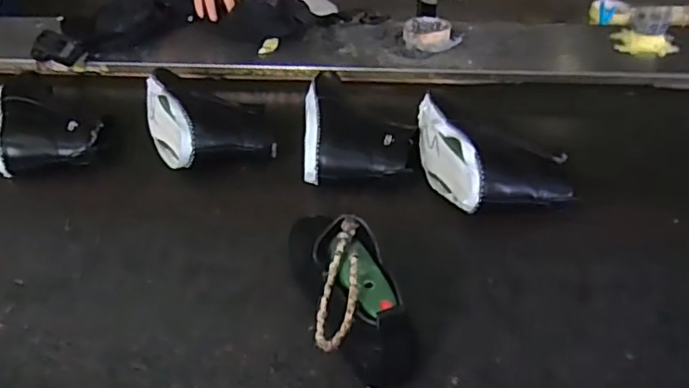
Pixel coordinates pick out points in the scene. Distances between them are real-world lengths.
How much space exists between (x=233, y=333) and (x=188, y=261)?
13.6 centimetres

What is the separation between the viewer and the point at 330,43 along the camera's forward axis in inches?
43.76

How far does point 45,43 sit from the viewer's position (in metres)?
1.031

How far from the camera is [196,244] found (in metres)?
0.723

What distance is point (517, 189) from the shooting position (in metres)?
0.692

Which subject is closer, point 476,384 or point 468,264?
point 476,384

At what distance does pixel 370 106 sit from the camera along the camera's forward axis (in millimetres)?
1024

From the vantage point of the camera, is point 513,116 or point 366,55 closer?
point 513,116

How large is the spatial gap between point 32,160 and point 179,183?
216mm

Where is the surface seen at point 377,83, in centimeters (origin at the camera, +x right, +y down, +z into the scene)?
(5.8, -19.4, 101.7)

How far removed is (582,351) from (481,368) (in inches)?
4.23

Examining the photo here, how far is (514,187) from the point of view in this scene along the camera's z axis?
69.2 centimetres

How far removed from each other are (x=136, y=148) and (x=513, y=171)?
0.549m

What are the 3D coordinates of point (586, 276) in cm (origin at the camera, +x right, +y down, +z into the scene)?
(27.5, 9.3, 66.0)

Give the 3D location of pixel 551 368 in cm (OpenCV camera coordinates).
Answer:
(19.9, 16.9, 56.1)

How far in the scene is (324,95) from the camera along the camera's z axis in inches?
32.87

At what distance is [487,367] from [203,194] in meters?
0.436

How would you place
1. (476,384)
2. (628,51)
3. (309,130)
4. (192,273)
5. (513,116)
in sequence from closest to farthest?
1. (476,384)
2. (192,273)
3. (309,130)
4. (513,116)
5. (628,51)

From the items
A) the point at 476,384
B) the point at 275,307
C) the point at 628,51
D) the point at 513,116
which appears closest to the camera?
the point at 476,384

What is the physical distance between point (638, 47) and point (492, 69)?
263 millimetres

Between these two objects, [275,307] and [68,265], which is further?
[68,265]

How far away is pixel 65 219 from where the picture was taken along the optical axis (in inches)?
29.94

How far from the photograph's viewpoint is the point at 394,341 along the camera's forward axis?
19.98 inches
